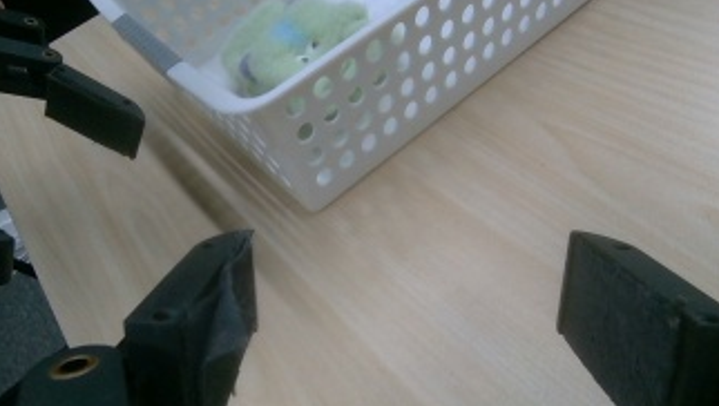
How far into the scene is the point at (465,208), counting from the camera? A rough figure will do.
0.24 meters
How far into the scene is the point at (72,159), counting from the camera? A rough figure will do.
0.35 meters
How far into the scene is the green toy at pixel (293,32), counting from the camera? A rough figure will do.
0.29 meters
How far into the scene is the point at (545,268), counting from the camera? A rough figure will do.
0.21 meters
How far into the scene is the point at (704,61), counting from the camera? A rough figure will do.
0.26 meters
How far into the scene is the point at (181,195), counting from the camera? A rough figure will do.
0.30 meters
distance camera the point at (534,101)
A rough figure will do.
0.27 meters
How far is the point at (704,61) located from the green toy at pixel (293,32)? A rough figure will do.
0.23 meters
